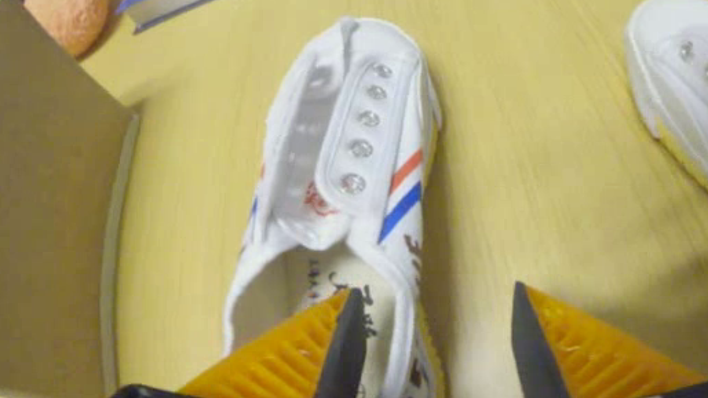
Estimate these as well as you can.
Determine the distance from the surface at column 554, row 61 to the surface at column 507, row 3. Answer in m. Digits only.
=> 0.079
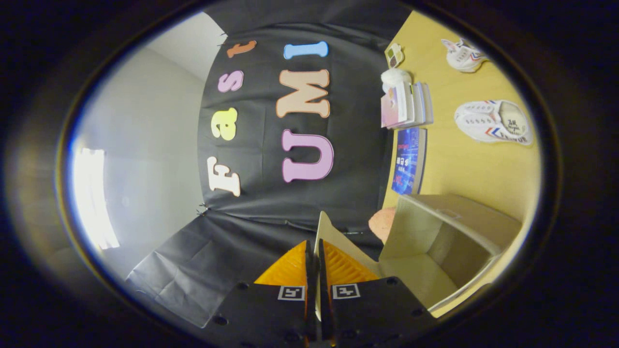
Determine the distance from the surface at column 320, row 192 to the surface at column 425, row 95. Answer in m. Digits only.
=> 0.800
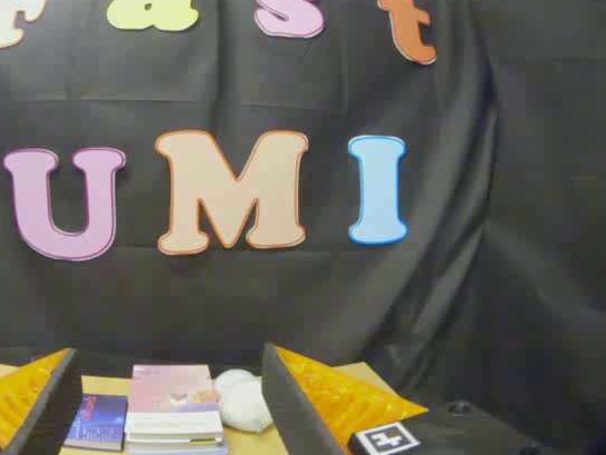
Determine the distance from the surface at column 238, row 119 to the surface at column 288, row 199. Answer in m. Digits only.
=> 0.255
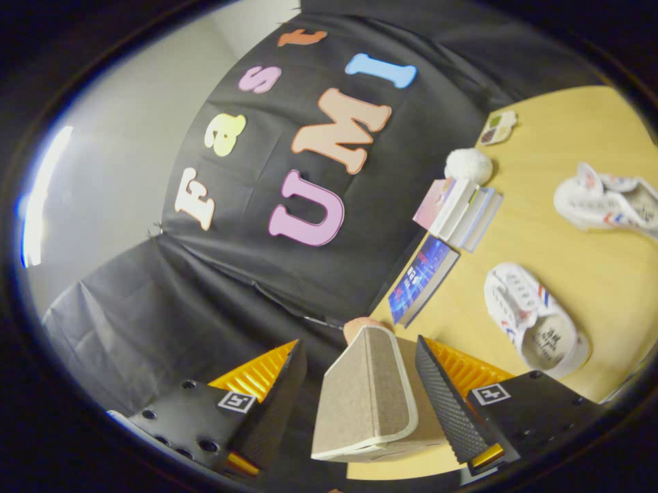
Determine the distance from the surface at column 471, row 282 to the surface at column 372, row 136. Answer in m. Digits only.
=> 0.721
